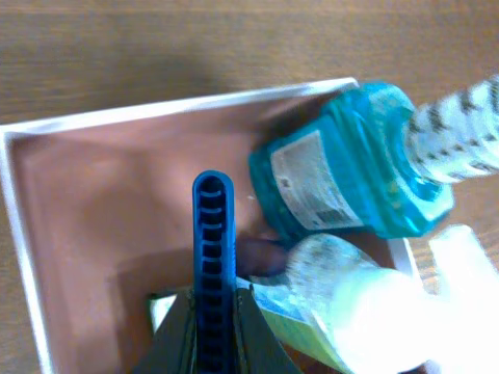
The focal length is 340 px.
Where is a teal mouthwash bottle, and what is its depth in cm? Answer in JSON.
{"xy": [359, 172], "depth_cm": 16.7}
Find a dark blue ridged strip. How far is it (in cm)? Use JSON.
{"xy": [215, 296], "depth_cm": 8.5}
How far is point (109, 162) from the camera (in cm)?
23.5
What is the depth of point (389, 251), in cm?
20.3
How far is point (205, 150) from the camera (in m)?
0.26
